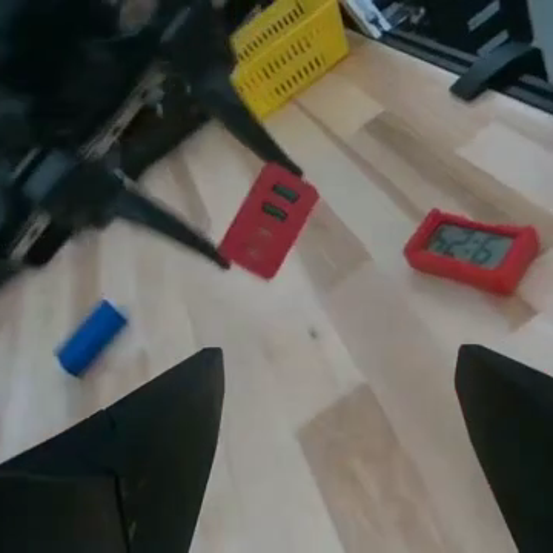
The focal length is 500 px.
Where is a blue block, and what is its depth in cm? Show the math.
Position in the image: (94, 335)
Edges: (64, 368), (116, 310)
Size in pixels = sqrt((116 - 64)^2 + (368 - 310)^2) = 78 px
Real size ≈ 6.2 cm
Depth = focal length * real size / size in pixels = 500 * 6.2 / 78 = 39.7 cm
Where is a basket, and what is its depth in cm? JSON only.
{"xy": [289, 45], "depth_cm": 48.9}
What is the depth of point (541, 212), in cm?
26.7
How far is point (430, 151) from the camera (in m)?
0.350
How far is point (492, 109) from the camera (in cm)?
34.1
